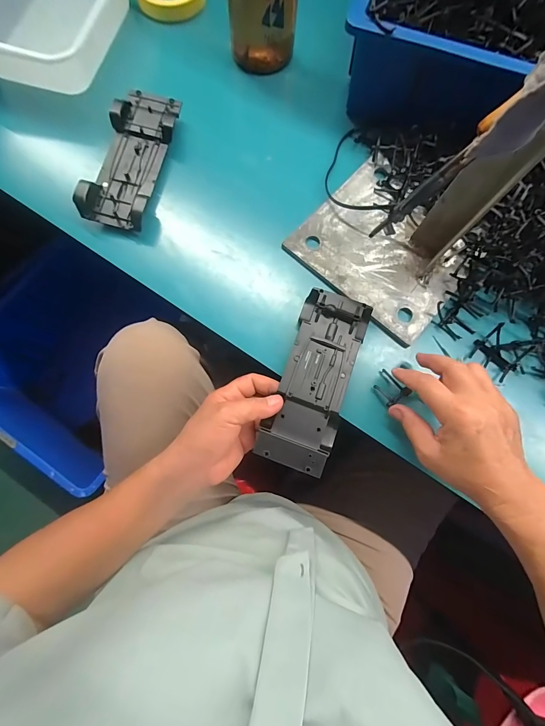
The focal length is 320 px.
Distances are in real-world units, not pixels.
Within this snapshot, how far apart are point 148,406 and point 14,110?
46.3 centimetres

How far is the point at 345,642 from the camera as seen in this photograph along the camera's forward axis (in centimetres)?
20.9

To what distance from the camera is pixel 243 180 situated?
455mm

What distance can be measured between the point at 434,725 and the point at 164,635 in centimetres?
15.8

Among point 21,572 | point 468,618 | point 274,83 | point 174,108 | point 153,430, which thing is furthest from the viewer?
point 468,618

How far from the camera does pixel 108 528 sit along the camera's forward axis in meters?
0.302

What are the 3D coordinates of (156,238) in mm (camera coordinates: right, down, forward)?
(-144, -155, 404)

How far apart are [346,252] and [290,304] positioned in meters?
0.097

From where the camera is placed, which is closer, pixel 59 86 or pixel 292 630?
pixel 292 630

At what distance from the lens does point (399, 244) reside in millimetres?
405

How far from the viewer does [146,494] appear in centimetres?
30.0

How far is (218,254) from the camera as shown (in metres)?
0.397

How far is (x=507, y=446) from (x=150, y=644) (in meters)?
0.291

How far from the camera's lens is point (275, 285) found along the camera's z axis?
1.292 ft

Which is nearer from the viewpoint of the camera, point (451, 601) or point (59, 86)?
point (59, 86)

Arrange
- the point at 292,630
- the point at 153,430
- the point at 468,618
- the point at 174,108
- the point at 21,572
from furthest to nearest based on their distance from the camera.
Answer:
1. the point at 468,618
2. the point at 174,108
3. the point at 153,430
4. the point at 21,572
5. the point at 292,630

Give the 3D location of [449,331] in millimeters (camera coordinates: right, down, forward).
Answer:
(210, -38, 385)

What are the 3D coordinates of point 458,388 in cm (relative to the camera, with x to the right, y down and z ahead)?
(16.7, 2.3, 29.1)

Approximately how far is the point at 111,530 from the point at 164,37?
2.275 ft

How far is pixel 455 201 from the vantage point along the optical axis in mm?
331

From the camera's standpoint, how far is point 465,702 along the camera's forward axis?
1.866 ft

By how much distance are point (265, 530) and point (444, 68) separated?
542 mm

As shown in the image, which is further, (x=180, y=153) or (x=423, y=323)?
(x=180, y=153)
